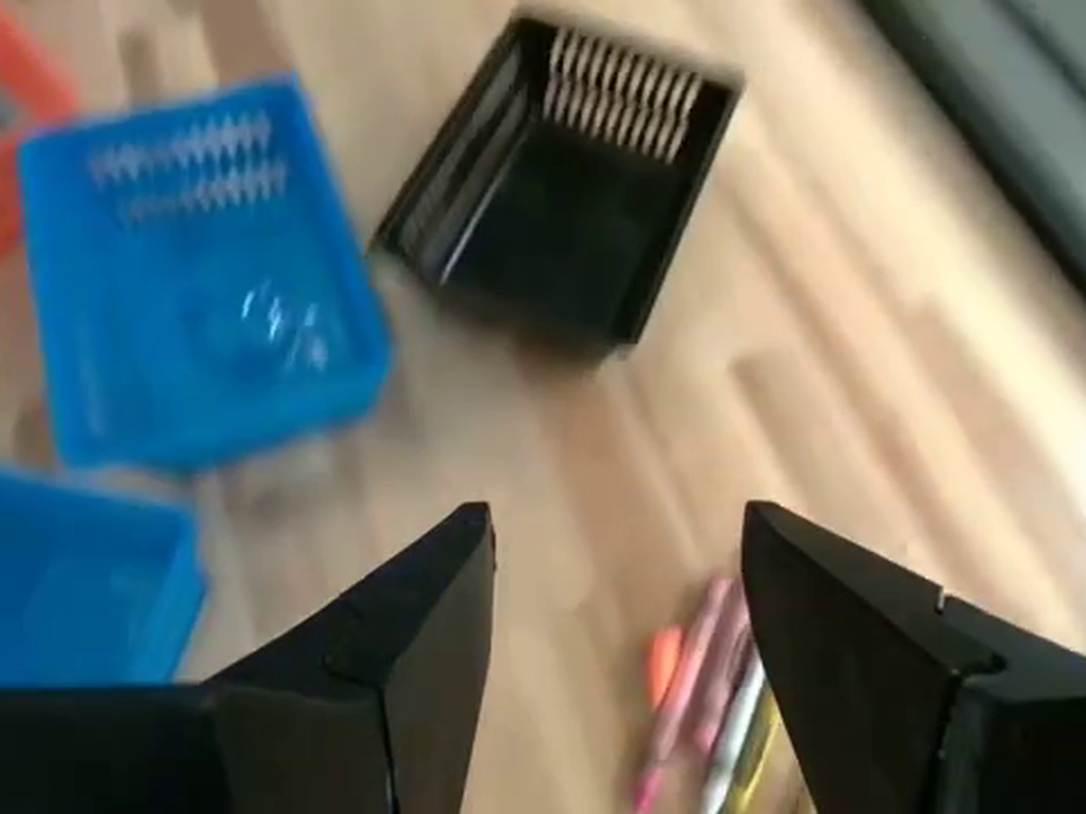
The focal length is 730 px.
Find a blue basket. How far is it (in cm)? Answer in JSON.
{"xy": [211, 315], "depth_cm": 32.7}
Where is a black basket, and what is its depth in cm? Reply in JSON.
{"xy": [537, 215], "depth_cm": 36.1}
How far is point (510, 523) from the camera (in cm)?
30.2
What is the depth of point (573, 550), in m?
0.30
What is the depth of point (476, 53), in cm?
40.4
